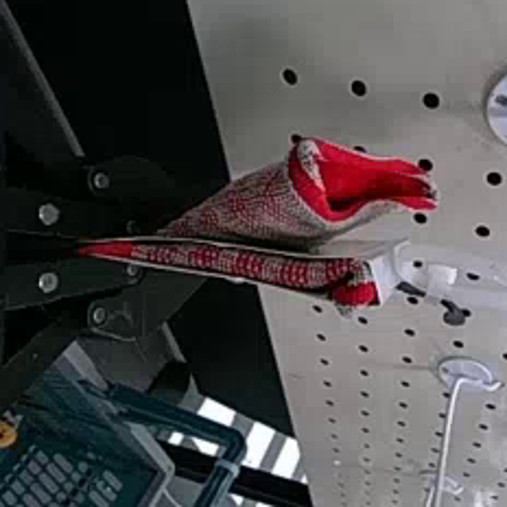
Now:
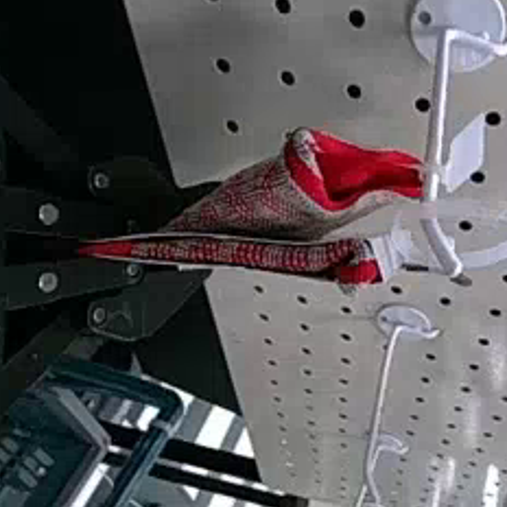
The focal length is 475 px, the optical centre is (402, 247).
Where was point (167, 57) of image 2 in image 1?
[245, 132]
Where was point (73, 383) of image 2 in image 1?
[144, 419]
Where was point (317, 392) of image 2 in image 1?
[374, 431]
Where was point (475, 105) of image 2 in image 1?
out of view
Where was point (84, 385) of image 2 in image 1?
[154, 422]
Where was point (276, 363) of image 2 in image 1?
[334, 404]
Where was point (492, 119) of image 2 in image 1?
out of view
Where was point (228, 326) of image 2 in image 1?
[289, 368]
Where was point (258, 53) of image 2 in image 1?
[333, 130]
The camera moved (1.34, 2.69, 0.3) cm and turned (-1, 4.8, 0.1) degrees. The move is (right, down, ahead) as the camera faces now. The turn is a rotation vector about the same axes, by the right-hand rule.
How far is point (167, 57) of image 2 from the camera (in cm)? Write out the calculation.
In image 1: (245, 132)
Lens distortion: small
Without the rotation = (245, 132) rotated by (1, -4.8, -0.1) degrees = (198, 120)
Disparity in y = 120 - 57 = 63 px
Pixels from centre = 120 - 247 = -127 px
Depth = (focal length × move down - pixels from centre × move ahead) / disparity = (475 × 2.69 - (-127) × 0.3) / 63 = (1277.75 - (-38.1)) / 63 = 1315.85 / 63 = 20.9 cm
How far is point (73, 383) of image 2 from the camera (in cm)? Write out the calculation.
In image 1: (144, 419)
Lens distortion: small
Without the rotation = (144, 419) rotated by (1, -4.8, -0.1) degrees = (92, 419)
Disparity in y = 419 - 383 = 36 px
Pixels from centre = 419 - 247 = 172 px
Depth = (focal length × move down - pixels from centre × move ahead) / disparity = (475 × 2.69 - 172 × 0.3) / 36 = (1277.75 - 51.6) / 36 = 1226.15 / 36 = 34.1 cm
